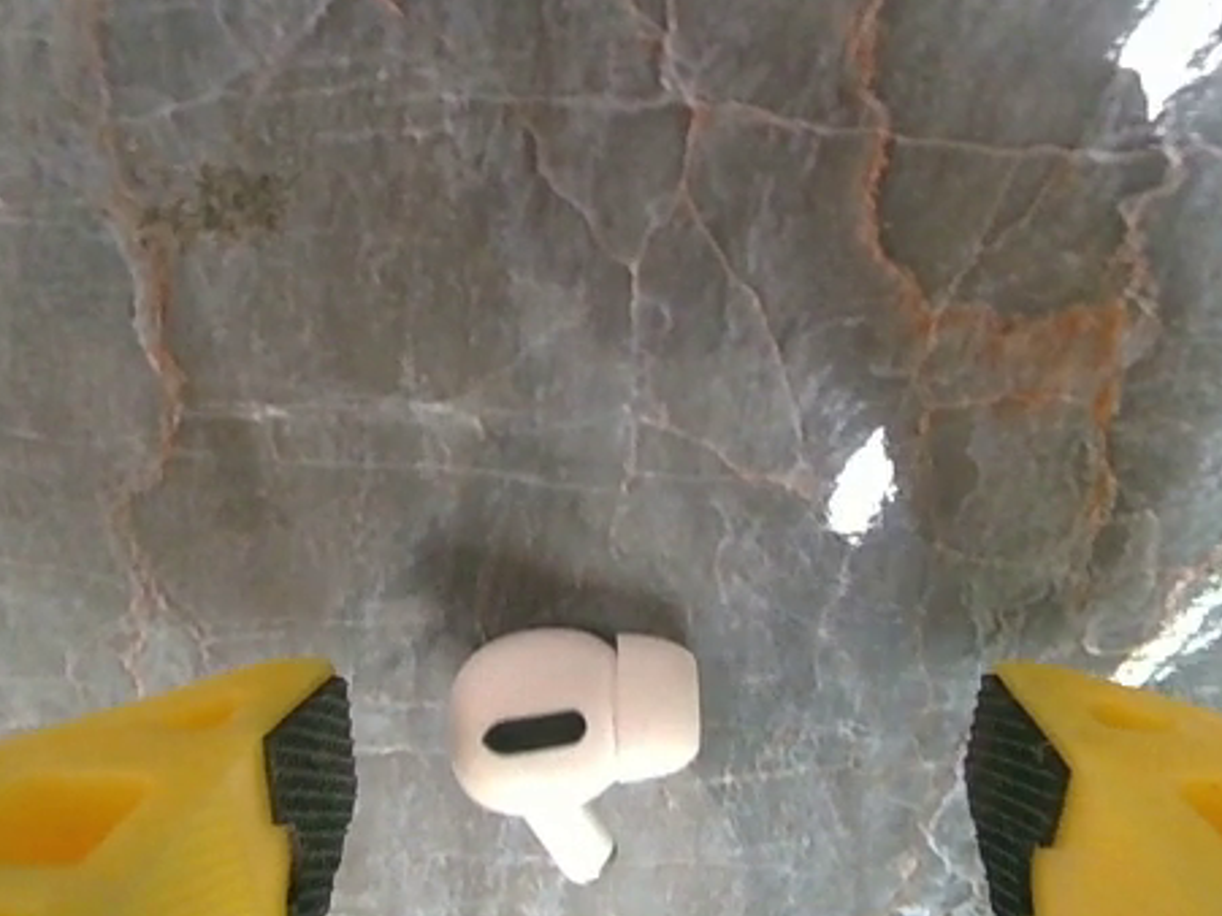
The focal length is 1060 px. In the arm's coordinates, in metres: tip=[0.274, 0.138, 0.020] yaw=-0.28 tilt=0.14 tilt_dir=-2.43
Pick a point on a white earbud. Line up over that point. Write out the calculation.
White earbud: at (573, 719)
Spot straight below the gripper: (660, 706)
Offset right in the image: about -0.007 m
Offset up in the image: about 0.003 m
Image right, in the arm's axes = (cos(yaw), sin(yaw)) = (cos(-0.28), sin(-0.28)) = (0.961, -0.276)
Image up, in the arm's axes = (-sin(yaw), cos(yaw)) = (0.276, 0.961)
Move = offset right * image right + offset up * image up = -0.007 * (0.961, -0.276) + 0.003 * (0.276, 0.961) = (-0.006, 0.005) m
Goal = tip + move = (0.274, 0.138) + (-0.006, 0.005) = (0.268, 0.143) m
Distance to move = sqrt((-0.006)^2 + 0.005^2) = 0.008 m
Lined up before moving (within 0.02 m)? 0.008 < 0.02, so yes
